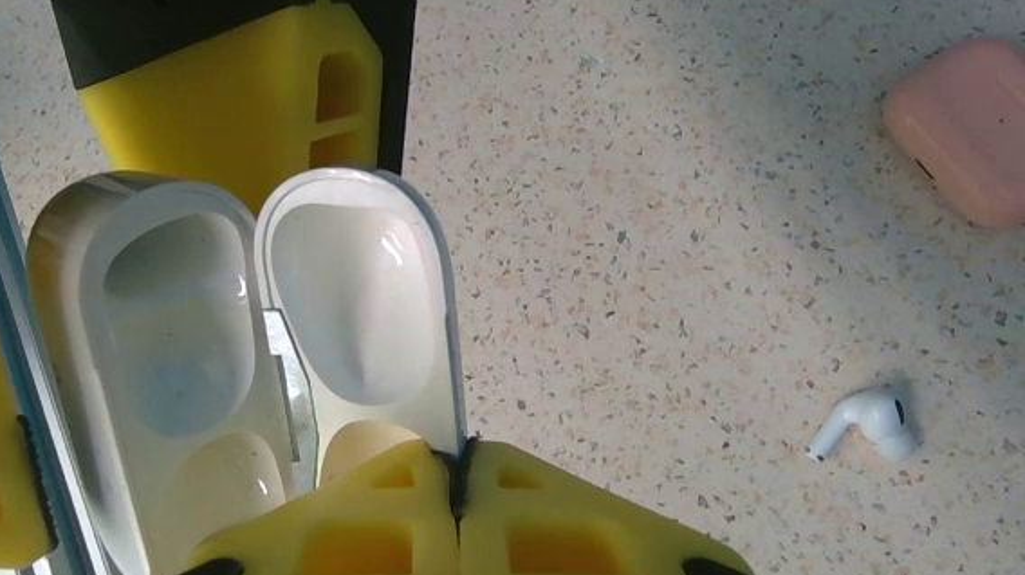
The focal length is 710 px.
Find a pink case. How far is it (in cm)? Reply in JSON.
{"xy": [955, 114], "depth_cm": 22.5}
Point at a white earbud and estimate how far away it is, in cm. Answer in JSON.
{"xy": [870, 410], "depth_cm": 22.2}
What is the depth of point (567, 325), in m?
0.27
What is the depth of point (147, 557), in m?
0.08
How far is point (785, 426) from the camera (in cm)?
24.0
